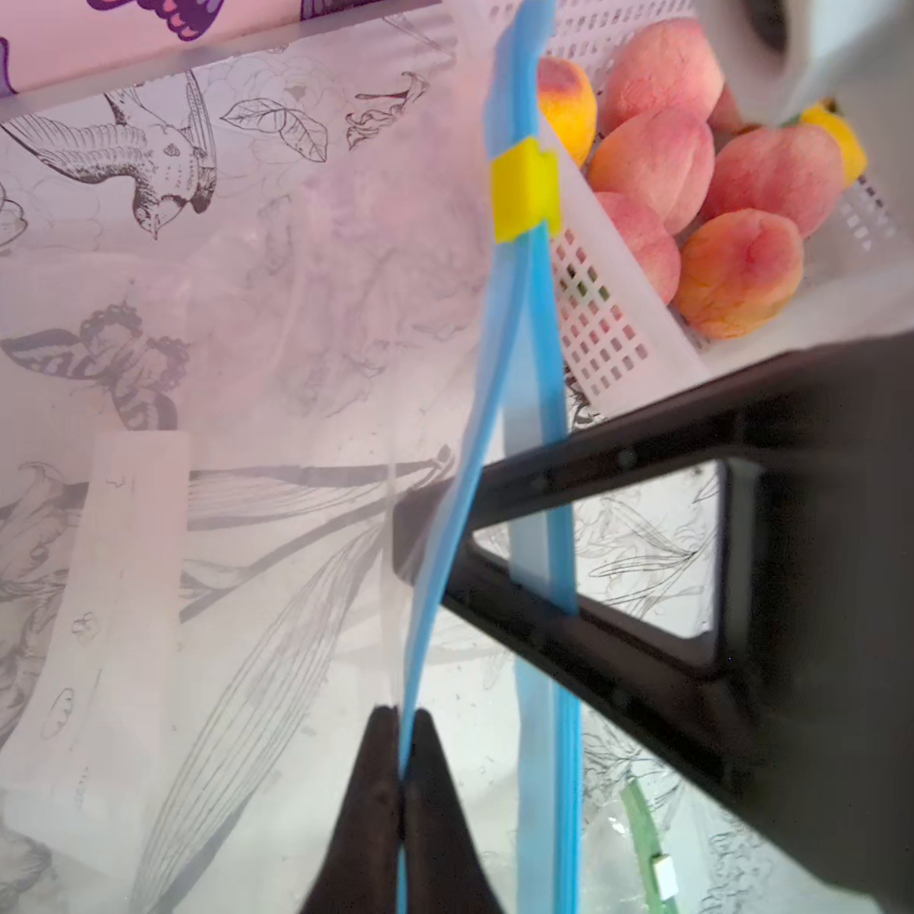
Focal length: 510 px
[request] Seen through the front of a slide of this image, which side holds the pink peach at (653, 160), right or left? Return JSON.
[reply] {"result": "right"}
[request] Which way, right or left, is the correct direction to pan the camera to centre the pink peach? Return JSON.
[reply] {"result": "right"}
